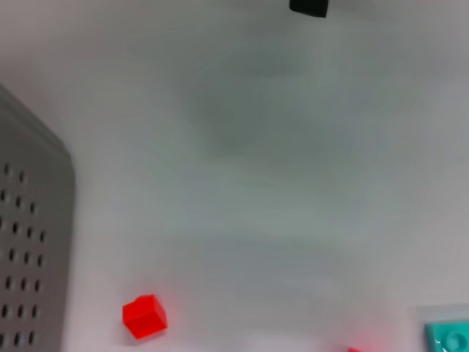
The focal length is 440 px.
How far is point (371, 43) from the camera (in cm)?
24.0
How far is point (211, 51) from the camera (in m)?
0.251
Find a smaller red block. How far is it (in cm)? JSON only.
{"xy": [143, 315], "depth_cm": 20.1}
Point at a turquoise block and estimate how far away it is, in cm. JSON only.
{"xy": [448, 336], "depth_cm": 19.0}
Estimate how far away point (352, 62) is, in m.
0.238
